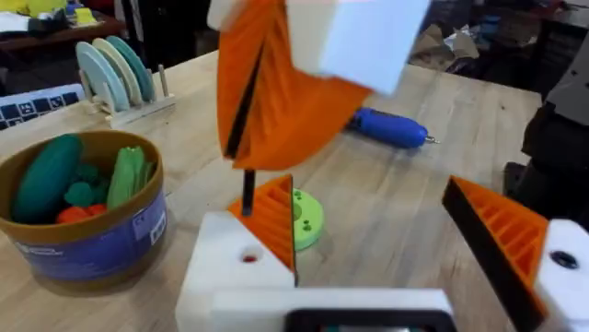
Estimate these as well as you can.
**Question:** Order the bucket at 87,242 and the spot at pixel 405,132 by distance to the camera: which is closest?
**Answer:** bucket at 87,242

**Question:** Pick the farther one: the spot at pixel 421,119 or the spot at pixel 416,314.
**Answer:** spot at pixel 421,119

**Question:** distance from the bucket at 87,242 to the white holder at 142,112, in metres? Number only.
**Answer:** 0.360

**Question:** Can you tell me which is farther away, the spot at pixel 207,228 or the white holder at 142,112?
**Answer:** white holder at 142,112

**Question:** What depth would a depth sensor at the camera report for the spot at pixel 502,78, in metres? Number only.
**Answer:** 1.608

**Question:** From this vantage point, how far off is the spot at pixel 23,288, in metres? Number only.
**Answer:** 0.307

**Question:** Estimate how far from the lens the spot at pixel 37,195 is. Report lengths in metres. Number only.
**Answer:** 0.292

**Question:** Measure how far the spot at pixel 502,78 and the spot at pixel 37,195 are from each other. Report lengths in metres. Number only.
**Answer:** 1.859

